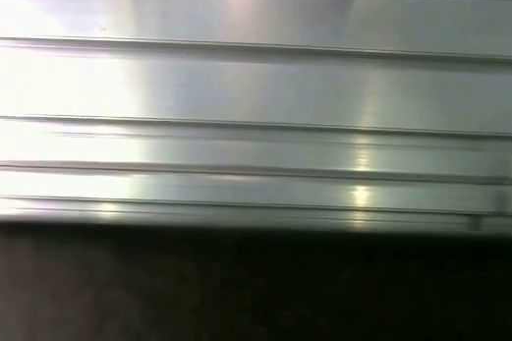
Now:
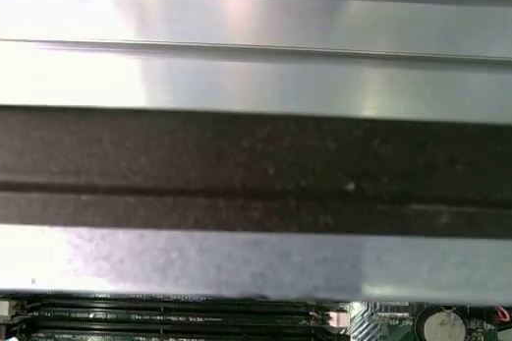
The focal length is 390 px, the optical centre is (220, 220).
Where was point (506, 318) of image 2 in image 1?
out of view
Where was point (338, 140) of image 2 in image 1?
moved
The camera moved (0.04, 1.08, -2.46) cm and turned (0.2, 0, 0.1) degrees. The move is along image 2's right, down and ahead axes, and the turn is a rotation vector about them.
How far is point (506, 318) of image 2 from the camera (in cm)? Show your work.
Same point in image 1: out of view, so can't triangulate
Depth ≈ 17.0 cm
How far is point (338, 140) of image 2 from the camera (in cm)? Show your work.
Same point in image 1: it moved, so can't triangulate
Depth ≈ 3.8 cm
